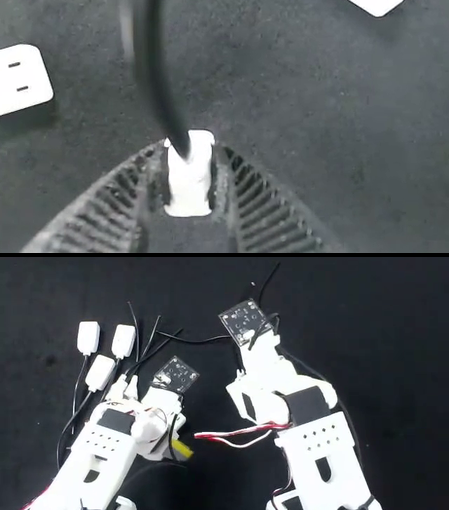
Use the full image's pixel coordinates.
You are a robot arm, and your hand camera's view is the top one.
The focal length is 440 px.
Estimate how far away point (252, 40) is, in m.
0.239
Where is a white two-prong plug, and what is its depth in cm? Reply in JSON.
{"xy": [188, 196], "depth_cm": 12.4}
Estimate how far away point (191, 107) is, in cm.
23.4
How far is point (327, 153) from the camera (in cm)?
23.7
